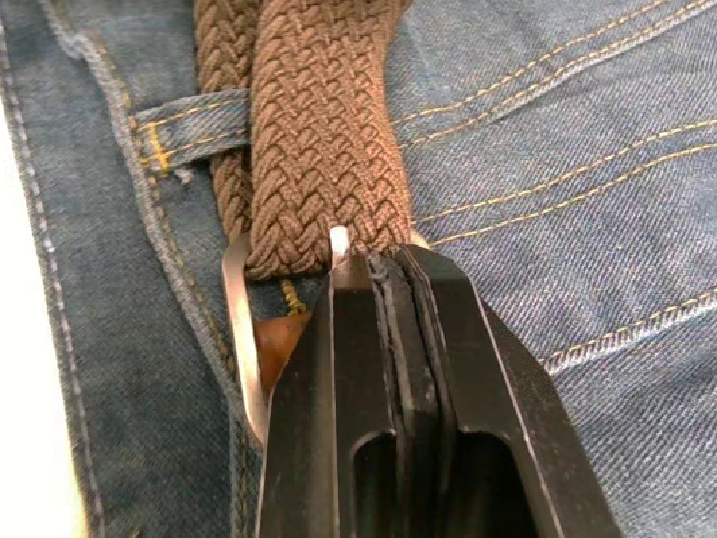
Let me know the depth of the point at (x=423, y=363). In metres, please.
The distance from the camera to the point at (x=423, y=363) is 0.067 metres.
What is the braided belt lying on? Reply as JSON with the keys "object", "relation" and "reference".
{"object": "braided belt", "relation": "on", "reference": "blue jeans"}
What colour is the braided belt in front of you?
The braided belt is brown.
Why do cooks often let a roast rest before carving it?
Resting lets the juices settle back into the meat, so less runs out when it is cut.
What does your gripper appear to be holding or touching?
The metal belt buckle
